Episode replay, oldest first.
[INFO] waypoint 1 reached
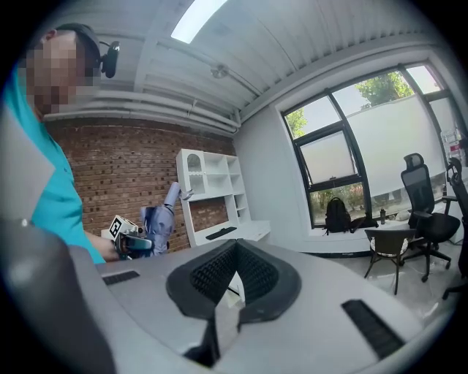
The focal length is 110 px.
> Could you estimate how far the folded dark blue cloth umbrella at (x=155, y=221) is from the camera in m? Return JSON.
{"value_m": 0.27}
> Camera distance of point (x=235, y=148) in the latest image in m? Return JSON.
{"value_m": 2.34}
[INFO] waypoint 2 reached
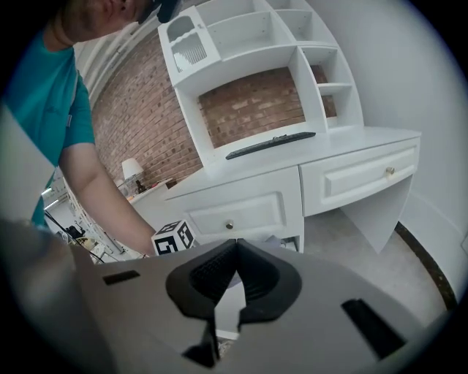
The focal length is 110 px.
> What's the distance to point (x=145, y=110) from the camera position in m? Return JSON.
{"value_m": 0.78}
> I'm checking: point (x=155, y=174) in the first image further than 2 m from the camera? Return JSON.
{"value": false}
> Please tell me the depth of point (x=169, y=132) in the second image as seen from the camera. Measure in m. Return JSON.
{"value_m": 0.85}
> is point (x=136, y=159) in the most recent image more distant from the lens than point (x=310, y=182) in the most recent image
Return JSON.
{"value": true}
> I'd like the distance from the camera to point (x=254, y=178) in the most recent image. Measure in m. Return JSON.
{"value_m": 0.23}
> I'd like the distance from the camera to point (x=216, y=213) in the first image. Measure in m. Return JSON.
{"value_m": 1.74}
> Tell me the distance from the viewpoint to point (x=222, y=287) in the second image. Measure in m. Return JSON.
{"value_m": 0.08}
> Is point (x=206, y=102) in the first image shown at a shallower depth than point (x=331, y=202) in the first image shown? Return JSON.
{"value": false}
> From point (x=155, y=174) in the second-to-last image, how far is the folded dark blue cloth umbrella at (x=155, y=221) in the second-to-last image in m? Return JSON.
{"value_m": 1.28}
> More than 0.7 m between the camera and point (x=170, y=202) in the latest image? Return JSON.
{"value": false}
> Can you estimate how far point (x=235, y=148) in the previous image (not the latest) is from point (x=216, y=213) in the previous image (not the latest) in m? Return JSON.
{"value_m": 1.42}
